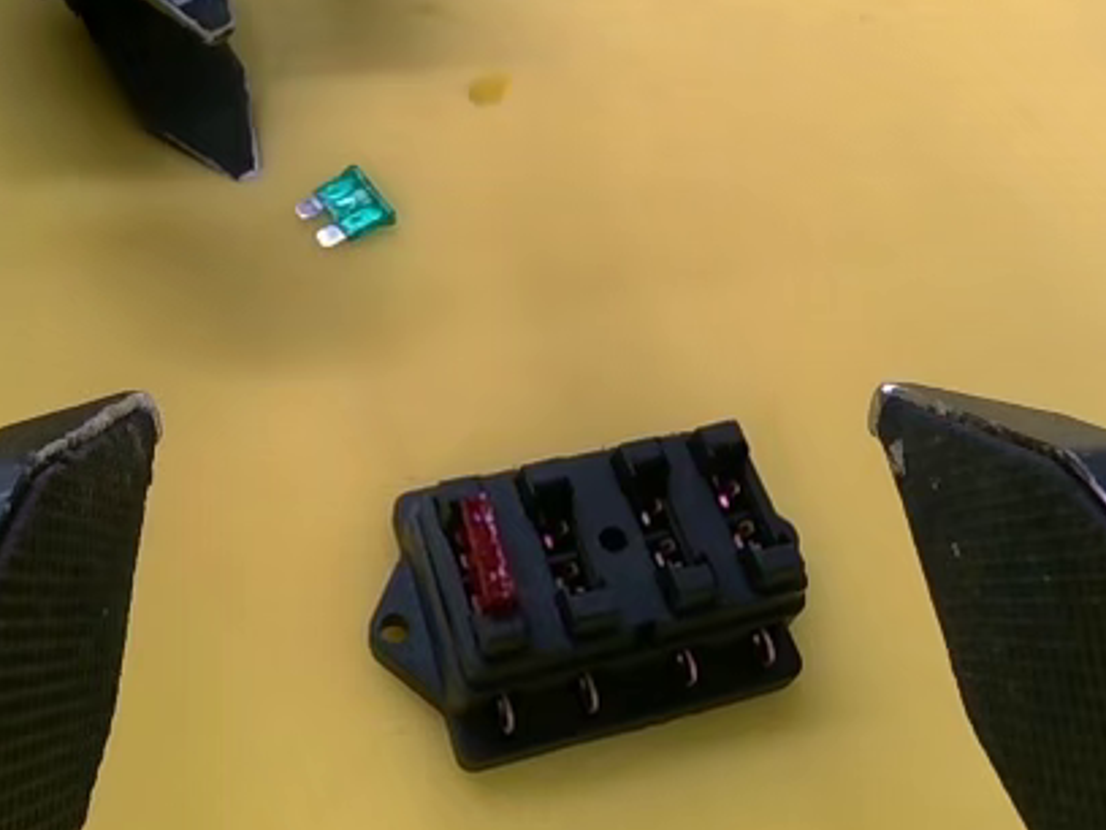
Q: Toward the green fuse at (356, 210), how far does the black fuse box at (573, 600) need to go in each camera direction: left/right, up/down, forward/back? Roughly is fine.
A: Left 40 mm, up 71 mm and forward 84 mm.
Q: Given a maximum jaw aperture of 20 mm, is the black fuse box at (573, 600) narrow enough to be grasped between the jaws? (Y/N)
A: N.
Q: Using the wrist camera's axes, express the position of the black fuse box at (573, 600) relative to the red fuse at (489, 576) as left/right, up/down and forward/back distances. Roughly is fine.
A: Right 13 mm, down 4 mm and forward 1 mm.
